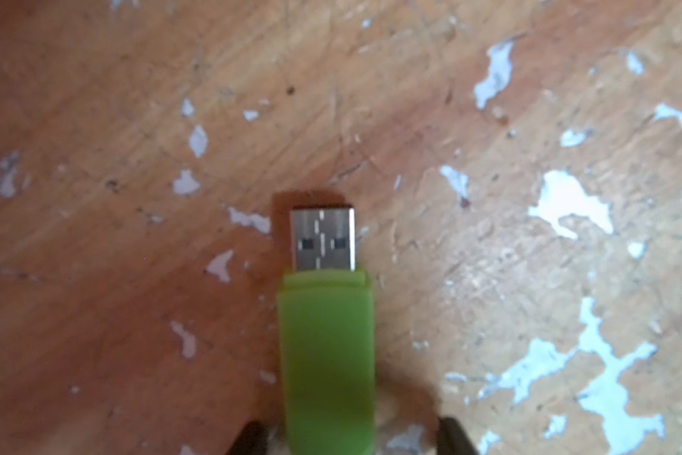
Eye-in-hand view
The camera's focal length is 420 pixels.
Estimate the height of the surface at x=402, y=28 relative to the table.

Approx. 0.000 meters.

